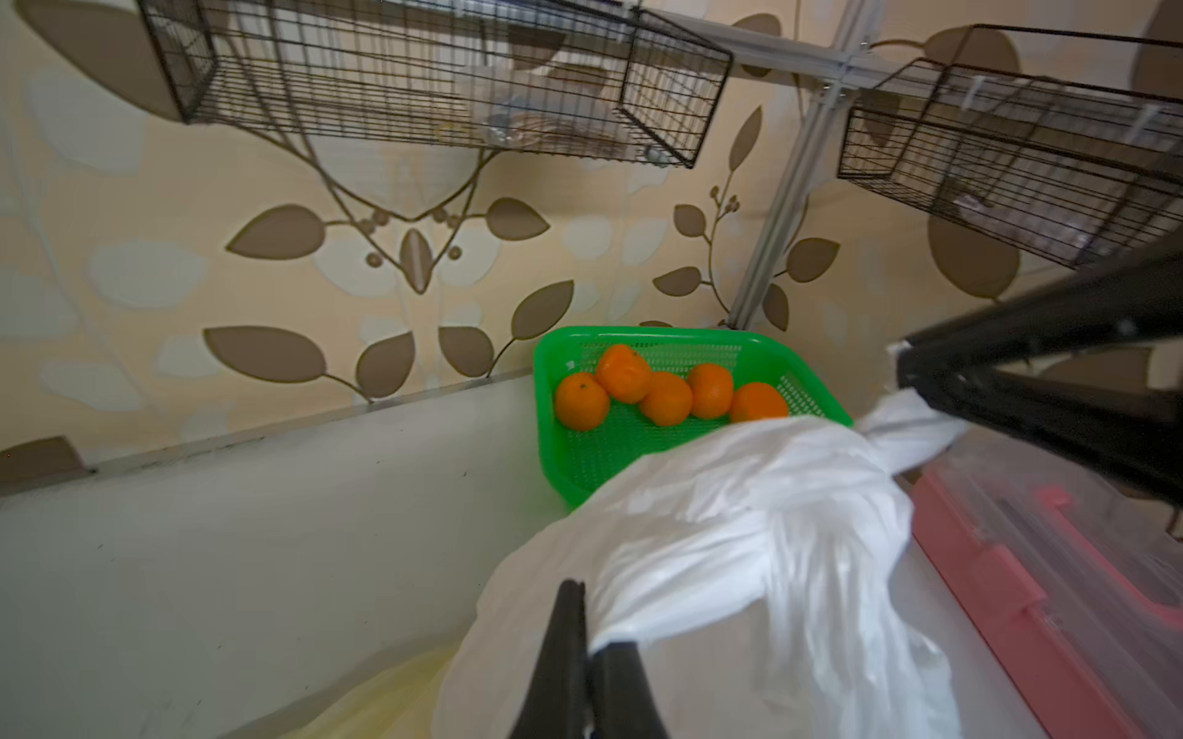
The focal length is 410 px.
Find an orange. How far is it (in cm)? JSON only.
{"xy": [581, 398], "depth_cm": 52.1}
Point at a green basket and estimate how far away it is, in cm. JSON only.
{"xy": [585, 457], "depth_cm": 51.4}
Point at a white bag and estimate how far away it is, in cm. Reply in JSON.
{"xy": [733, 550], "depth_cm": 10.5}
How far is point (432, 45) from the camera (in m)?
0.370
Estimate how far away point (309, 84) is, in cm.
34.8
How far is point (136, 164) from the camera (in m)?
0.336
